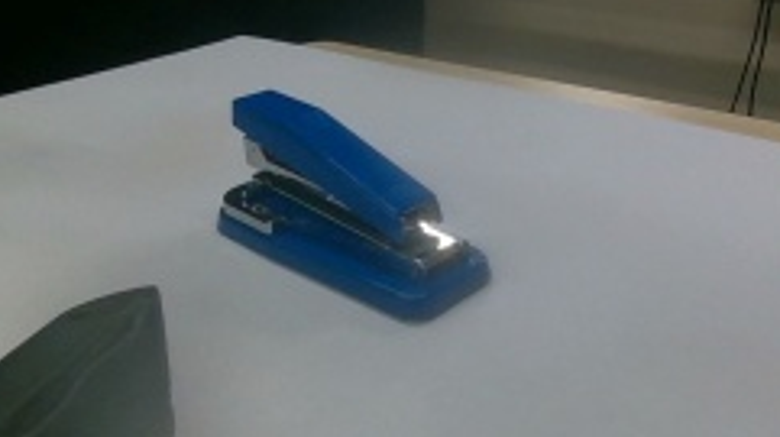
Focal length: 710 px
Q: Would a 0.65 inches slot accommodate the blue top cover widthwise?
A: Nope.
Q: With the gripper opened to 1.1 inches, will the blue stapler fit between the fingers?
A: Nope.
Q: How much distance separates the camera from the blue top cover? No need to be exact. Tell me briefly.
A: Around 11 inches.
